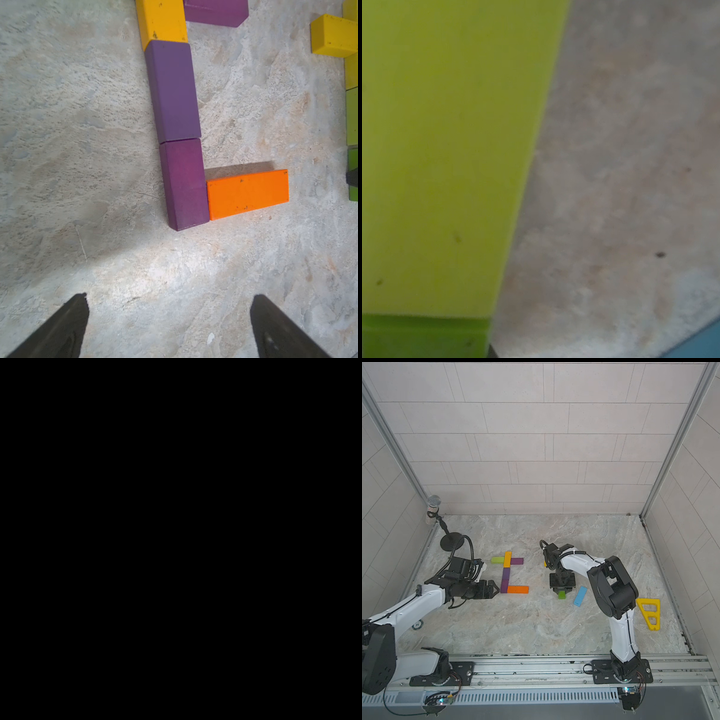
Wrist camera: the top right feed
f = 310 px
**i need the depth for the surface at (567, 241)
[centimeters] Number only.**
8.2

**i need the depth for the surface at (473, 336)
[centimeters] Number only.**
6.8

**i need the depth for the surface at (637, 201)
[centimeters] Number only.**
8.2

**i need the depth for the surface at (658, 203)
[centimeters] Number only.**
8.4

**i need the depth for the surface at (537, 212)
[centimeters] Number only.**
7.6

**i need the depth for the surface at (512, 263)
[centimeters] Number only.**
8.1

